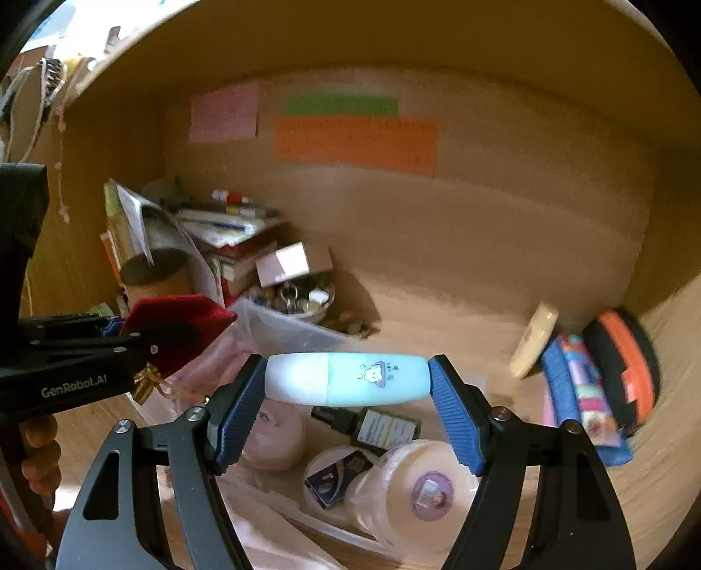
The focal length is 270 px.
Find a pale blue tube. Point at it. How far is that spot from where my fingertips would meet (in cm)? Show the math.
Where the fingertips would meet: pixel (348, 366), depth ≈ 12.9 cm
Pale blue tube: pixel (346, 378), depth ≈ 10.7 cm
Forward = object depth - fingertip depth = 10.7 - 12.9 = -2.2 cm
Right of the fingertips ≈ -0.1 cm
Down from the fingertips ≈ -0.1 cm
Total distance = √(forward² + right² + down²) = √((-2.2)² + (-0.1)² + (-0.1)²) = 2.2 cm
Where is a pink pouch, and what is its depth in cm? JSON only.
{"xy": [274, 443], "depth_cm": 17.8}
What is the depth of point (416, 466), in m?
0.114
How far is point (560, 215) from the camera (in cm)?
23.4
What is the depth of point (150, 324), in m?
0.148
